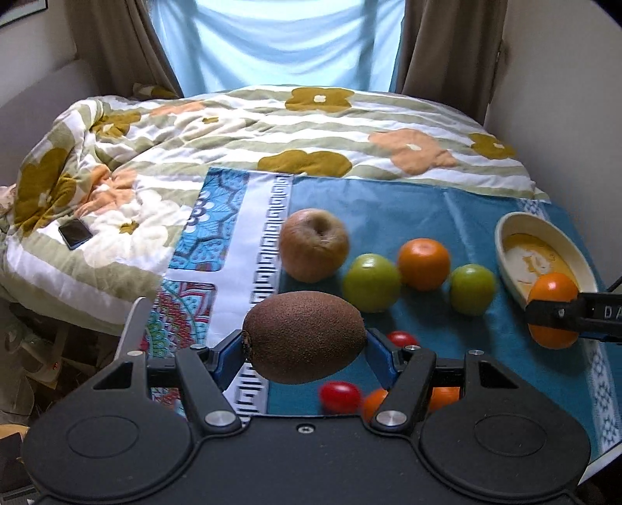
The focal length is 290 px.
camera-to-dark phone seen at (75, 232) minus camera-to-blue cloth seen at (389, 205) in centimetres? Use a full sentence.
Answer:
The offset in depth of the dark phone seen at (75, 232) relative to the blue cloth seen at (389, 205) is 22.6 centimeters.
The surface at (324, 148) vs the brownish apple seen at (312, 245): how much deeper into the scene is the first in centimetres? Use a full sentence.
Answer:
In this image, the surface at (324, 148) is behind the brownish apple seen at (312, 245) by roughly 55.3 centimeters.
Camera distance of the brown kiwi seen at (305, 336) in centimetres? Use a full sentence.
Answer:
The brown kiwi seen at (305, 336) sits 12.5 centimeters from the camera.
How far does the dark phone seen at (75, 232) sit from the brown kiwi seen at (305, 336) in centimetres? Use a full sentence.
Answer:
The straight-line distance between the brown kiwi seen at (305, 336) and the dark phone seen at (75, 232) is 81.2 centimeters.
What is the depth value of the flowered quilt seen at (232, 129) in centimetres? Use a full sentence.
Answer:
Looking through the camera, the flowered quilt seen at (232, 129) is about 90.7 centimeters away.
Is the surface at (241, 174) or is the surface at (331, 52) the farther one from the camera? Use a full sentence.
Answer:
For the surface at (241, 174) versus the surface at (331, 52), the deeper object is the surface at (331, 52).
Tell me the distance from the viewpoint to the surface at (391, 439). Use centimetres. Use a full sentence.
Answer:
Seen from the camera, the surface at (391, 439) lies at a depth of 5.5 centimeters.
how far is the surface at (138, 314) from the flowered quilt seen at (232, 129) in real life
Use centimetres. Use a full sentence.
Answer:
The direct distance between the flowered quilt seen at (232, 129) and the surface at (138, 314) works out to 86.0 centimeters.
